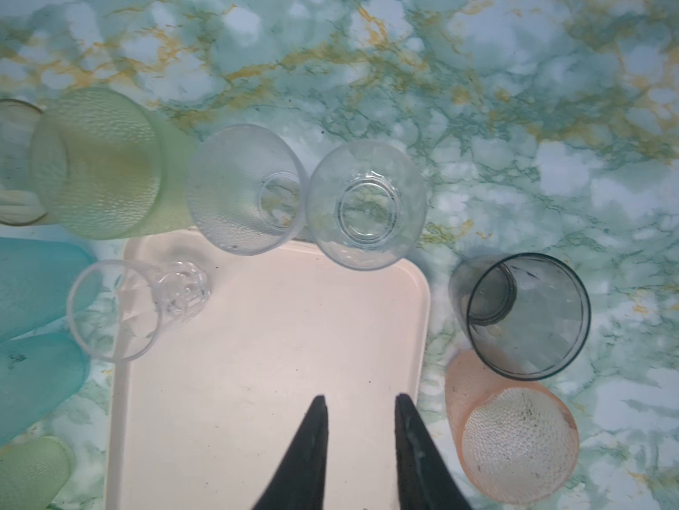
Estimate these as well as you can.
- up-down alignment to the pale green tumbler at 18,479, tool frame (metres; count up as positive): -0.175
- the frosted tumbler at 27,277 lateral offset relative to the gripper (metres; use signs: + is left): 0.236
- the pale green tumbler at 18,479 lateral side vs the fingertips: left
- Euclidean distance to the tray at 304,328 from fingertips (metres): 0.168
- distance from camera to the frosted tumbler at 27,277 (metres): 0.204
- the pale green tumbler at 18,479 depth value (metres): 0.234
